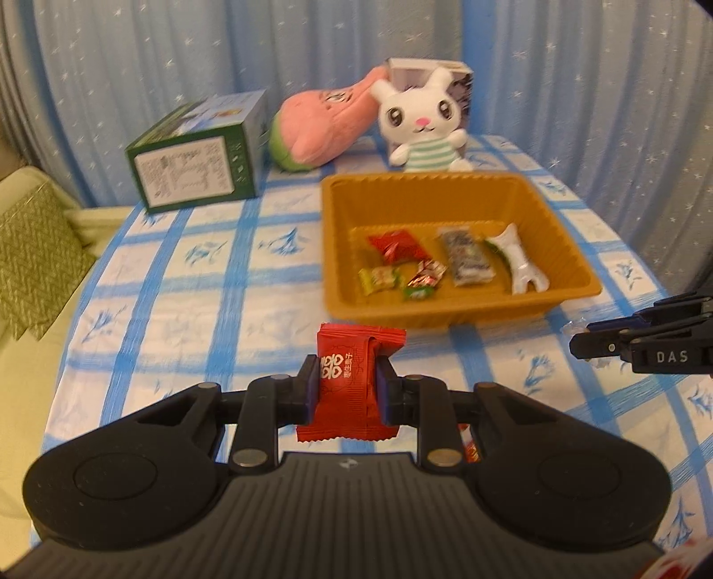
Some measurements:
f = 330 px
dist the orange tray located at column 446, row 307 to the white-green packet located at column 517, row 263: 148 millimetres
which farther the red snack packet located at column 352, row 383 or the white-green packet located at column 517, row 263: the white-green packet
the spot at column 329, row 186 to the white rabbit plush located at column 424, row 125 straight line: 179 millimetres
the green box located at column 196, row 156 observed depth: 434 millimetres
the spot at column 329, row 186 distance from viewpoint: 376 millimetres
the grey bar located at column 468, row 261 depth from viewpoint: 346 millimetres
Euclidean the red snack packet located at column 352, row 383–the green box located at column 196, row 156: 438 millimetres
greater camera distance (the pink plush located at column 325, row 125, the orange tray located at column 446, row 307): the pink plush
